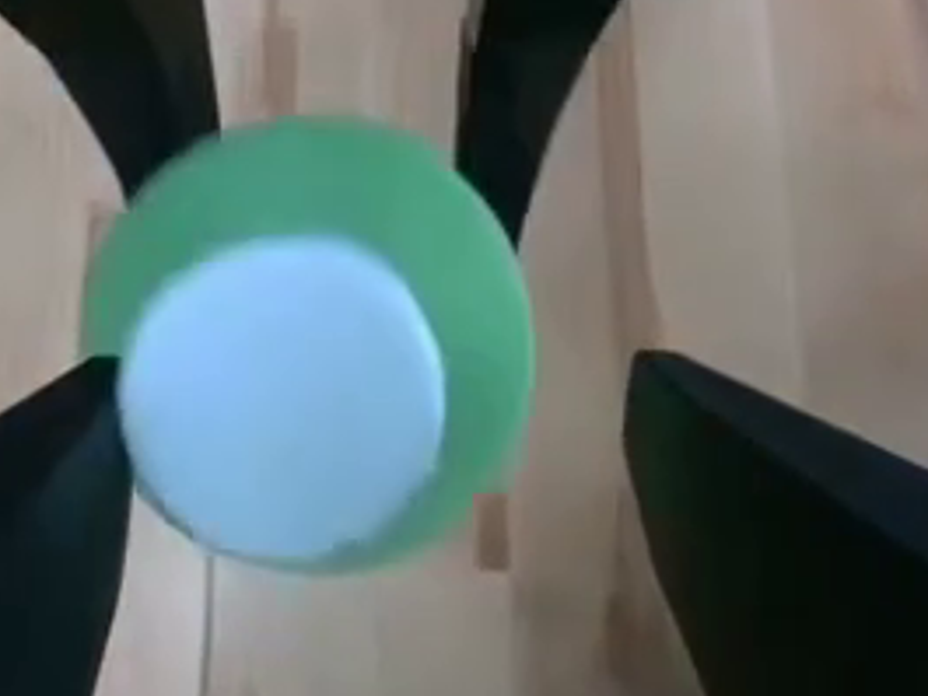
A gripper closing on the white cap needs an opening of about 1.1 inches.
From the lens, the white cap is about 3.8 inches away.
